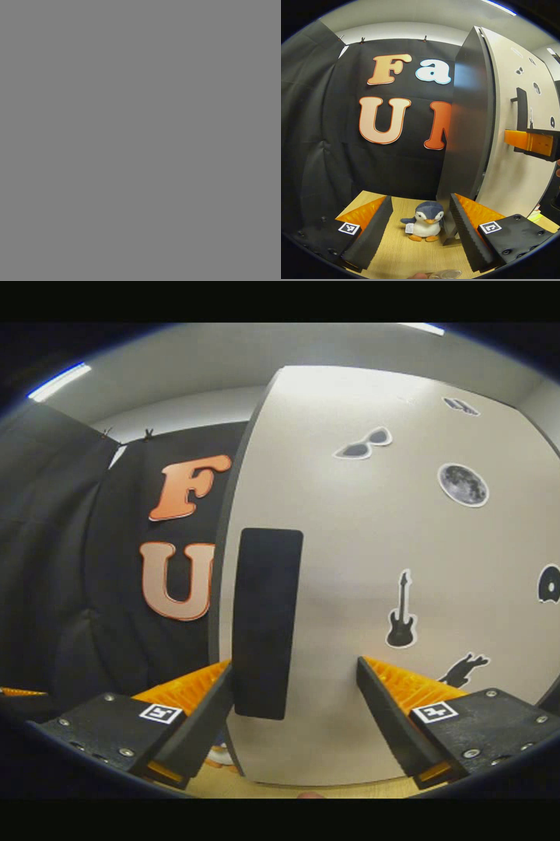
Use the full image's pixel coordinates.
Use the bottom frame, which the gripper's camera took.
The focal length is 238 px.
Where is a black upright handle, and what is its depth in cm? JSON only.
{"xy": [266, 623], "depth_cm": 12.4}
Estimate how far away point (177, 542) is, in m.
0.533
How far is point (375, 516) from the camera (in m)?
0.154
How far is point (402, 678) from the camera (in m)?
0.108
